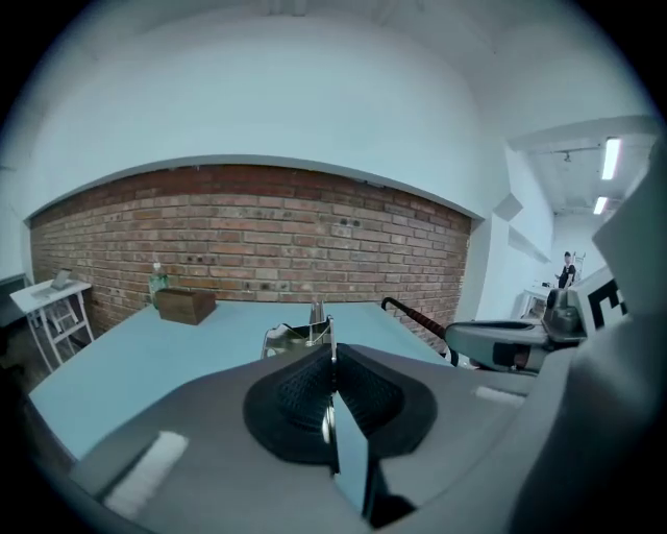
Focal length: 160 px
How far does point x=371, y=267 sit from point x=398, y=349 in mm? A rough figure will do. Answer in JSON.
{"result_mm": 476}
What's the z-distance of point x=288, y=126 from the camera in mm? A rough figure will do. Answer in JSON.
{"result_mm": 514}
depth check: point x=290, y=272 vs point x=398, y=349, which is farther
Answer in JSON.
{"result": "point x=290, y=272"}
For the log: distance between point x=300, y=245 and point x=443, y=176 in mm? A rough figure will do. Answer in JSON.
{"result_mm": 910}
Give me the range from the camera to point x=386, y=242. (Unit: mm) A rough figure will do. Answer in JSON.
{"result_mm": 854}
